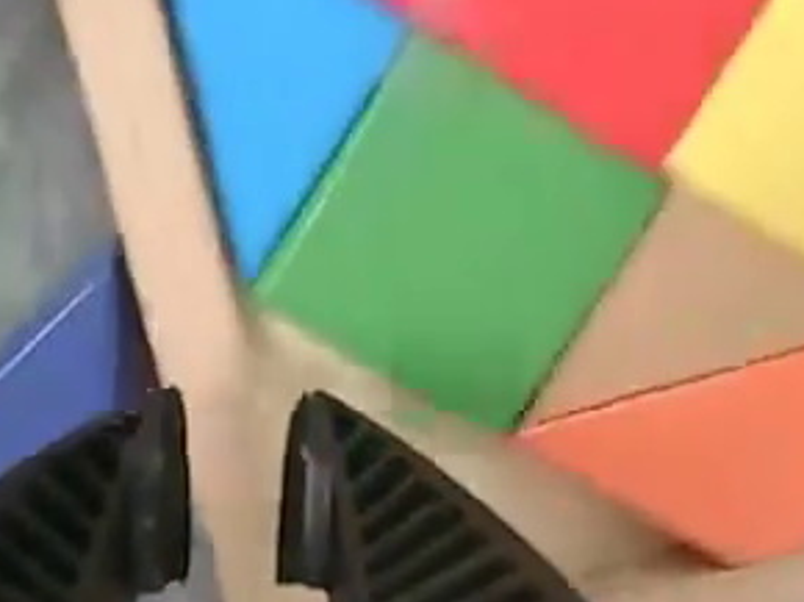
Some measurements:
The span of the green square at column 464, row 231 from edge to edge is 3.6 cm.
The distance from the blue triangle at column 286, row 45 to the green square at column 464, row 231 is 3.0 cm.
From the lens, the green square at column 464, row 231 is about 14.4 cm away.
